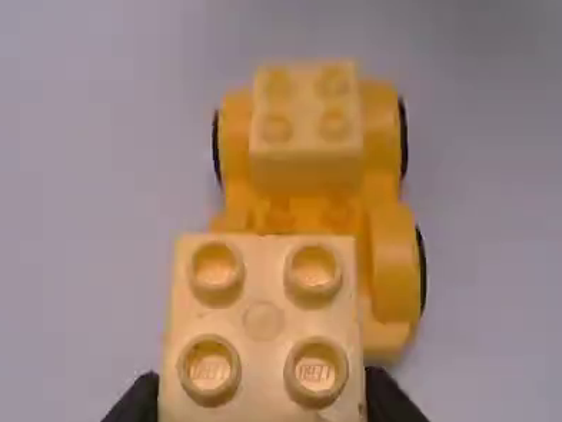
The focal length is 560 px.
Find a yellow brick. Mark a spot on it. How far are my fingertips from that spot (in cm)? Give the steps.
Where the fingertips would meet: pixel (263, 402), depth ≈ 9.5 cm
Yellow brick: pixel (263, 405), depth ≈ 8.4 cm
Ahead = object depth - fingertip depth = 8.4 - 9.5 = -1.1 cm
Right of the fingertips ≈ 0.0 cm
Down from the fingertips ≈ -0.4 cm
Total distance = √(ahead² + right² + down²) = √((-1.1)² + 0.0² + (-0.4)²) = 1.2 cm
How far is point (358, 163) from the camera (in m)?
0.154
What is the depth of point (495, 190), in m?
0.183
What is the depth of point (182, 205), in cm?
19.5
